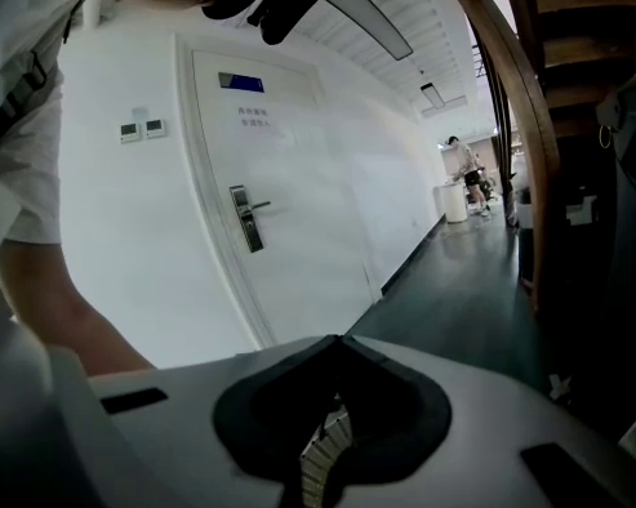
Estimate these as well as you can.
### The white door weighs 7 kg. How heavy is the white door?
7 kg

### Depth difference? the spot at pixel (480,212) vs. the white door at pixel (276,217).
77 inches.

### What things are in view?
A white door with a handle, two wall panels, ceiling lights, a wooden staircase, a person in the background and someone's arm are in view.

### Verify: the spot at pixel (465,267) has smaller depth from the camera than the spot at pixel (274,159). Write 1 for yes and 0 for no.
0

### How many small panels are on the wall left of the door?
There are two small panels on the wall.

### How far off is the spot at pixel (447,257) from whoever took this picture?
77 inches.

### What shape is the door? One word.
Rectangular

